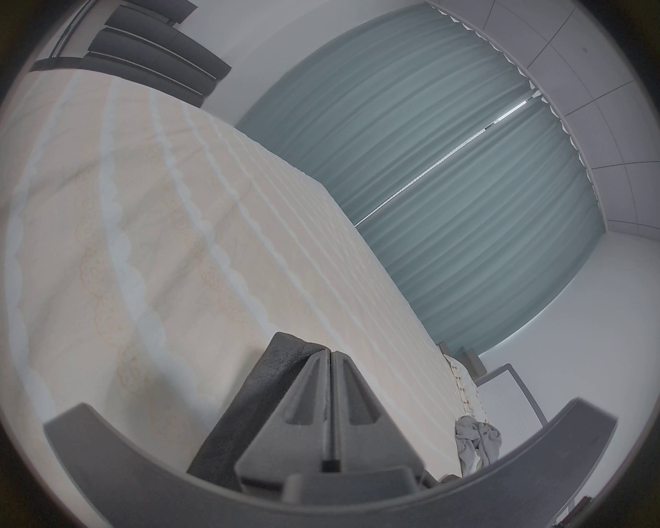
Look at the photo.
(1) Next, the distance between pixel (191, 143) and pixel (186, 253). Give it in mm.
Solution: 205 mm
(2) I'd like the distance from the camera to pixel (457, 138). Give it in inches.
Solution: 41.2 in
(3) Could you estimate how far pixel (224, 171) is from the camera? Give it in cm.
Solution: 22.2 cm
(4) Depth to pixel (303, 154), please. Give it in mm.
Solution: 1455 mm
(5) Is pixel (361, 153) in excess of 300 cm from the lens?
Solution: nope
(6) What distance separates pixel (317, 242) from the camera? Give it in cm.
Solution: 35.3 cm
